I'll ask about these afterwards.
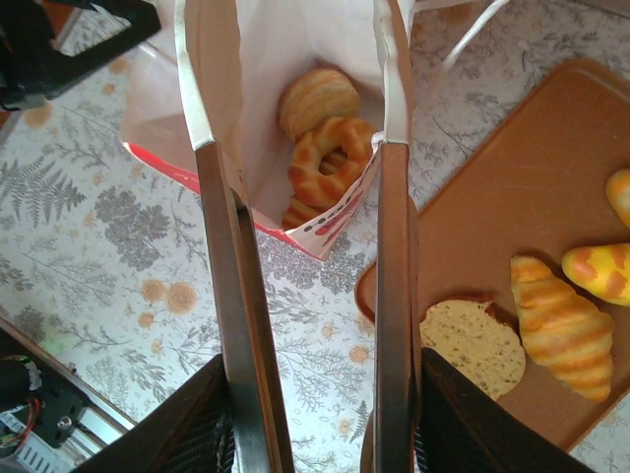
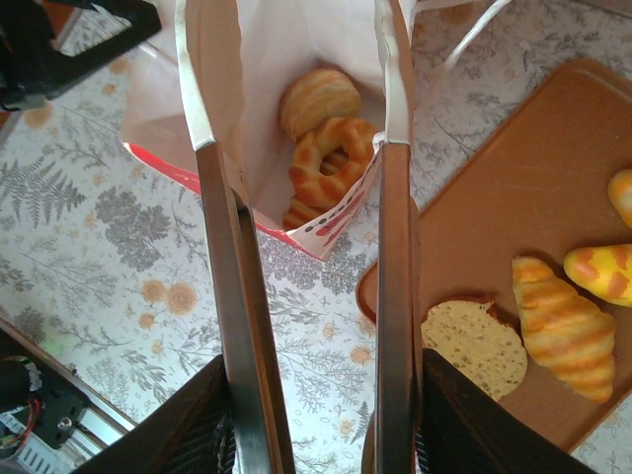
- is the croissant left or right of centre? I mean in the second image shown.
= right
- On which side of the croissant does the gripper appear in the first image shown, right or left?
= left
